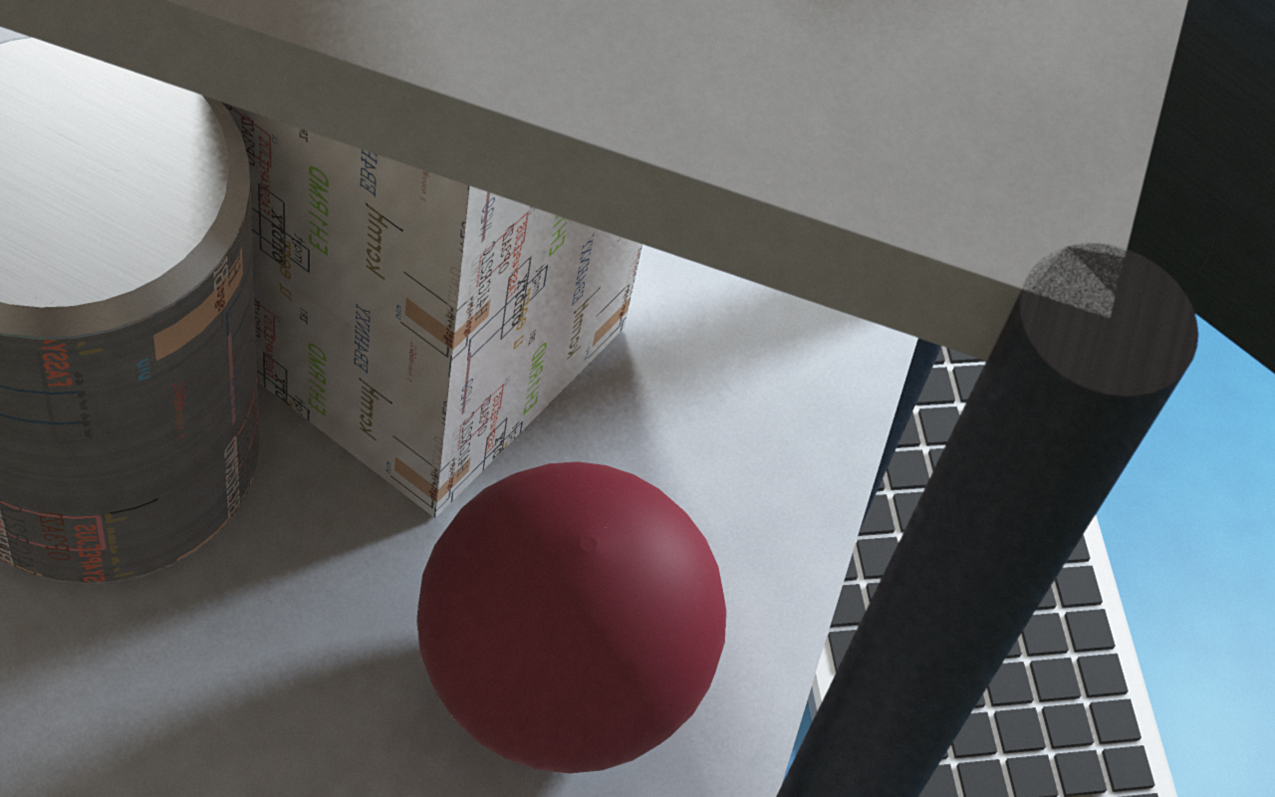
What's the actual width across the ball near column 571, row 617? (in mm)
~65 mm

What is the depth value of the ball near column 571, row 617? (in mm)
~444 mm

